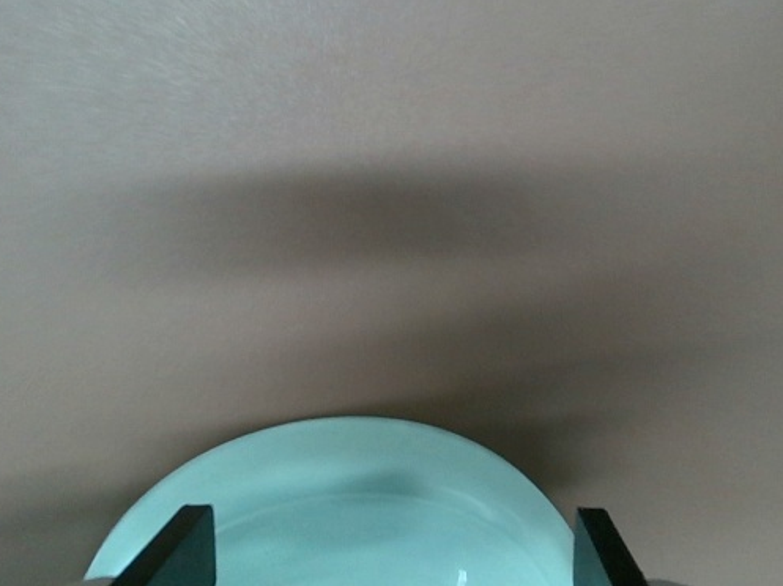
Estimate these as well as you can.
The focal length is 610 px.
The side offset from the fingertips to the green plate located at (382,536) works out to 6 millimetres left.
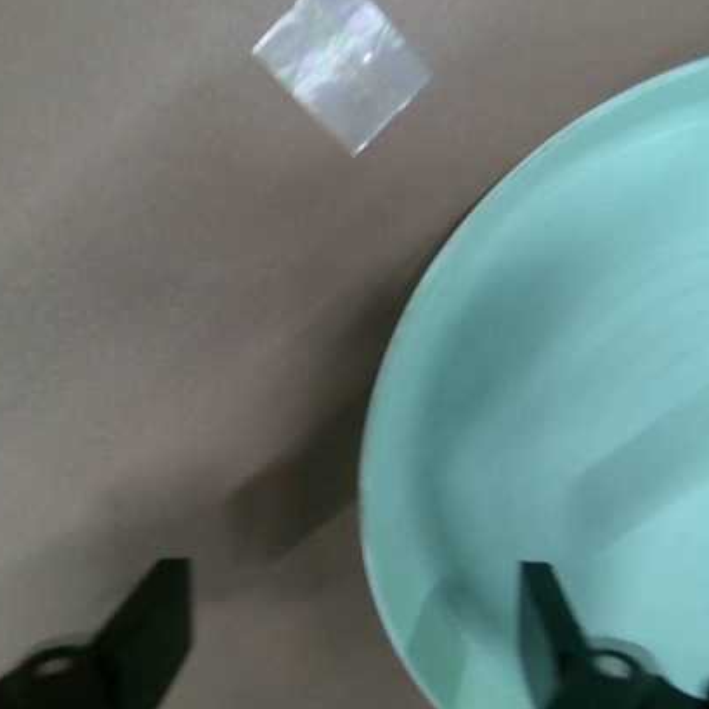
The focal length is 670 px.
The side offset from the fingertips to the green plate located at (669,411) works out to 77 millimetres right.
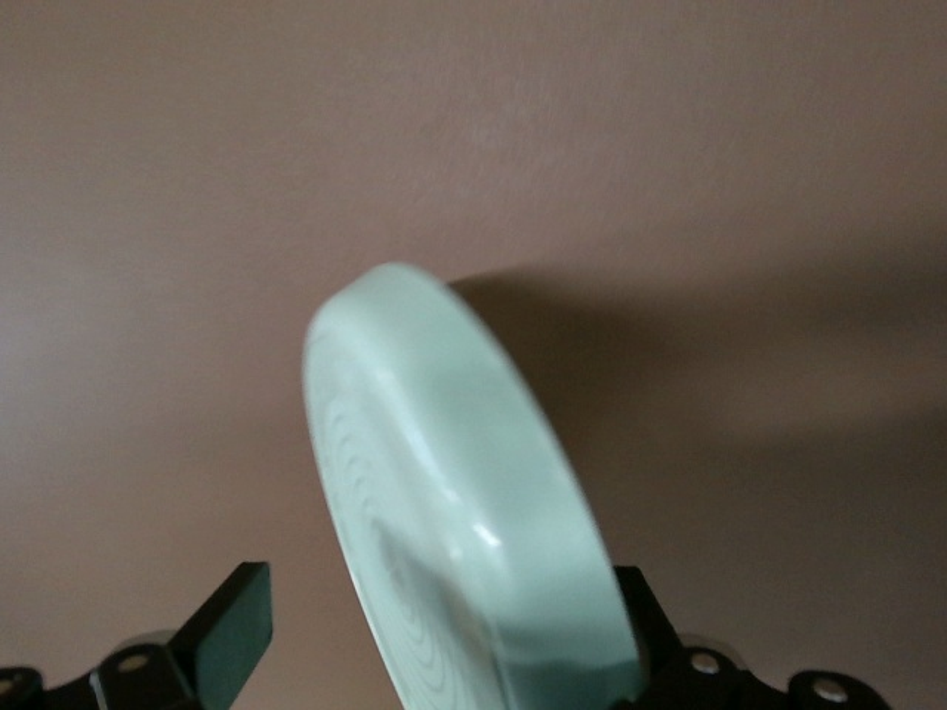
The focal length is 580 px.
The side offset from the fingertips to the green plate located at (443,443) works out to 4 millimetres right.
